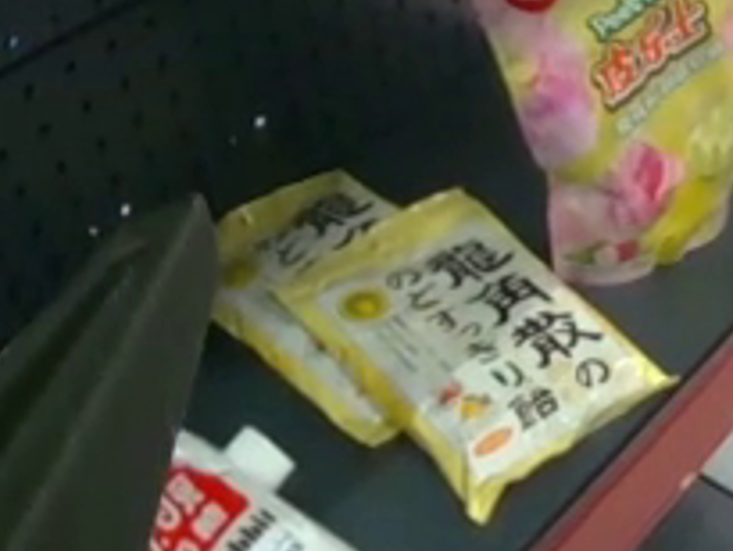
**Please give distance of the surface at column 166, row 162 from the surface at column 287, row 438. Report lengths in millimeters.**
184 millimeters

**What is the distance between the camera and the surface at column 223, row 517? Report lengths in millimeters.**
543 millimeters

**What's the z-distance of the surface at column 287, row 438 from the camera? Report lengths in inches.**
24.3 inches

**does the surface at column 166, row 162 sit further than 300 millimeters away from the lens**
yes

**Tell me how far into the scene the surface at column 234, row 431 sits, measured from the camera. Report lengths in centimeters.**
62.5 centimeters

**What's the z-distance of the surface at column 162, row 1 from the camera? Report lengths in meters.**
0.662 meters

